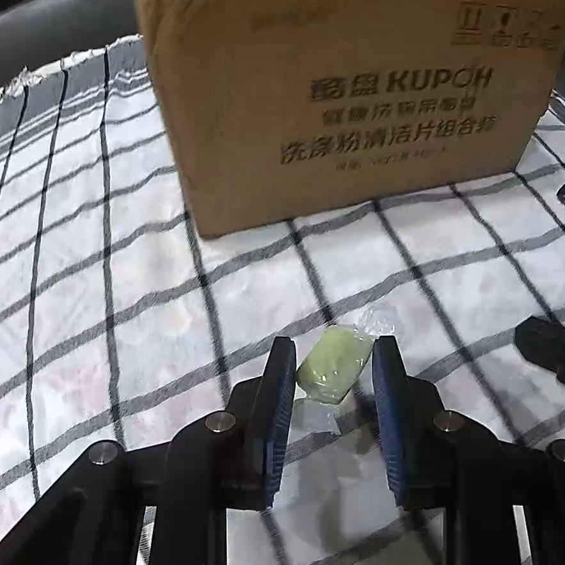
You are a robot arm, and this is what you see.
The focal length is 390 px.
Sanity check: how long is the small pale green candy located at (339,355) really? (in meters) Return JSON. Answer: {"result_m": 0.026}
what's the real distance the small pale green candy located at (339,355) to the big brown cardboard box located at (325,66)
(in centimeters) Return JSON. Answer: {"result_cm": 11.9}
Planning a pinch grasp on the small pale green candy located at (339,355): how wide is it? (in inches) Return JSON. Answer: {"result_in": 0.7}
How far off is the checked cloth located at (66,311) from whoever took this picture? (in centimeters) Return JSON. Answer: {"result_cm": 19.0}
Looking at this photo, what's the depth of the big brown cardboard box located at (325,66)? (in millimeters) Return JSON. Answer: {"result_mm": 158}
